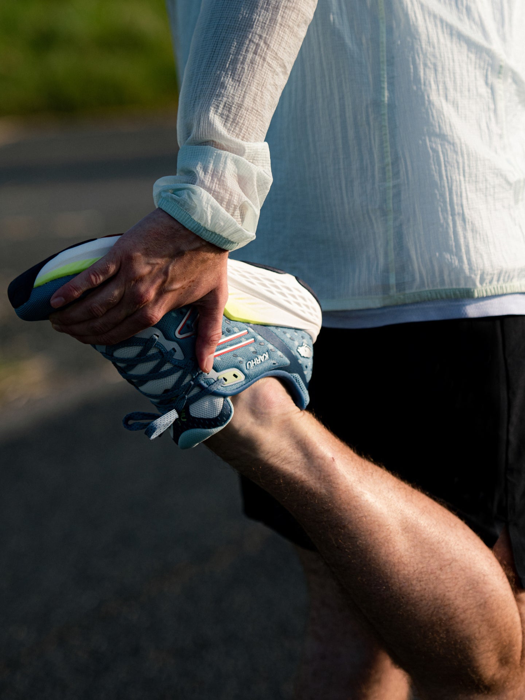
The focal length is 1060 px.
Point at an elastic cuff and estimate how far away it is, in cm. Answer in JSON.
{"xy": [194, 225], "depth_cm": 93.1}
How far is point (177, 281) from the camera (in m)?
0.946
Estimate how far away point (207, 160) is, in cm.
94.6
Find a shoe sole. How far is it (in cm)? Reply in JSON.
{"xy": [241, 304], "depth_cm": 106.3}
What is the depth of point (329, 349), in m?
1.225
